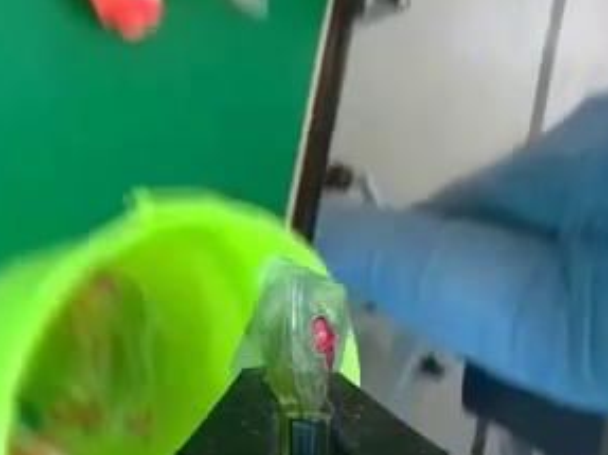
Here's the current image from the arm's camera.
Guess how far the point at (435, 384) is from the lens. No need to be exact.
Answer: 1.88 m
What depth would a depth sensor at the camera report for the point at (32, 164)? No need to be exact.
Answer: 0.29 m
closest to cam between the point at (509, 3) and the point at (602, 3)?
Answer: the point at (509, 3)
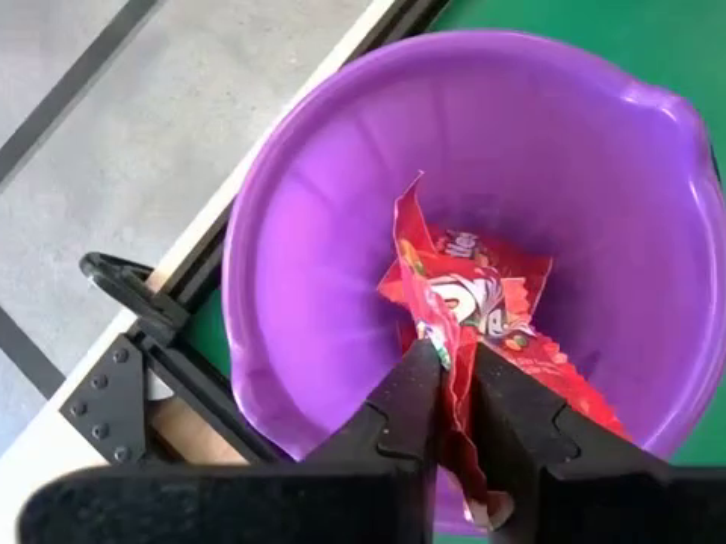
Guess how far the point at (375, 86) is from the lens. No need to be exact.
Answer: 0.18 m
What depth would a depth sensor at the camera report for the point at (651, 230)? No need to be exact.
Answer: 0.17 m
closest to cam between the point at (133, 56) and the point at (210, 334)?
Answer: the point at (210, 334)
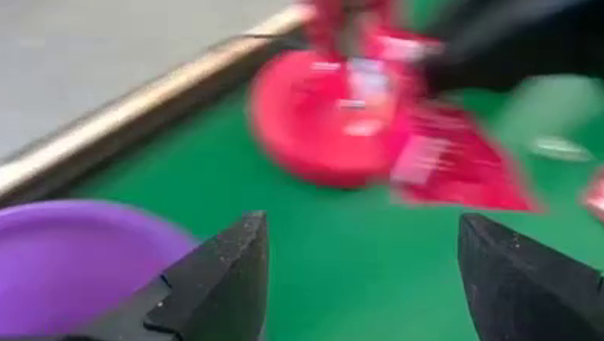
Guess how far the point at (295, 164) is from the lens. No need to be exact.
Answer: 0.44 m
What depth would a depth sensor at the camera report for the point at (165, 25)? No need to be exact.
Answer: 1.57 m
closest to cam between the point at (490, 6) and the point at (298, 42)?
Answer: the point at (490, 6)
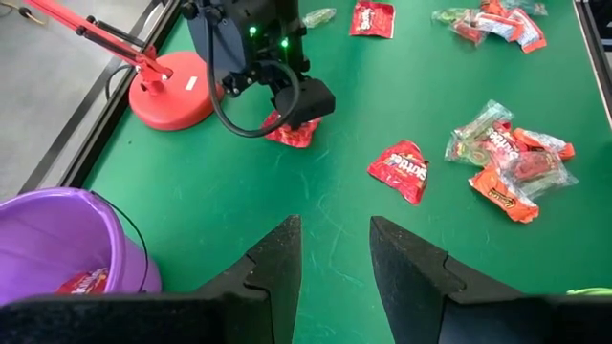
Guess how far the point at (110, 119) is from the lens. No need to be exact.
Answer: 0.47 m
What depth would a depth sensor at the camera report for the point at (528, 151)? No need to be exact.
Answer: 0.39 m
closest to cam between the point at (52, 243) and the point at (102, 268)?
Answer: the point at (52, 243)
